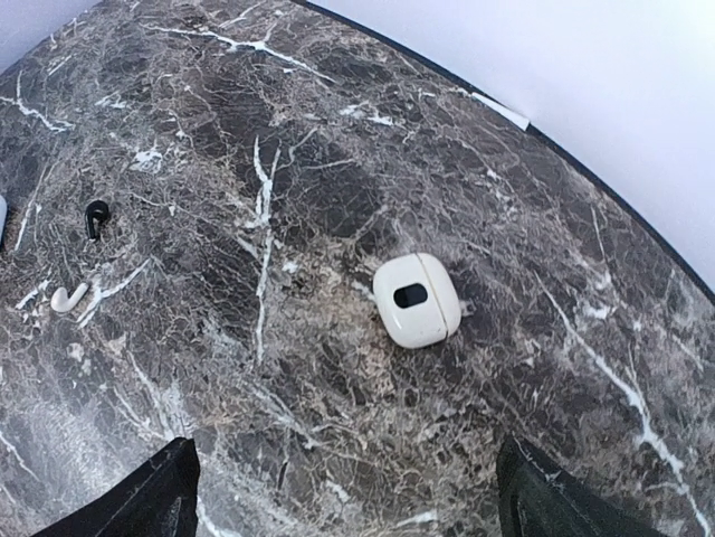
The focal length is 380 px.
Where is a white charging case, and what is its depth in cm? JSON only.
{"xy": [413, 288], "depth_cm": 20.9}
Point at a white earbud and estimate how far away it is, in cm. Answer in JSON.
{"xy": [60, 302], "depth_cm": 21.6}
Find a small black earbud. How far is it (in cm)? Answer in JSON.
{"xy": [97, 209], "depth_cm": 24.3}
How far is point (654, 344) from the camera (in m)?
0.219
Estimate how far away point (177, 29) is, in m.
0.350
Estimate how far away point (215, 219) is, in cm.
25.1
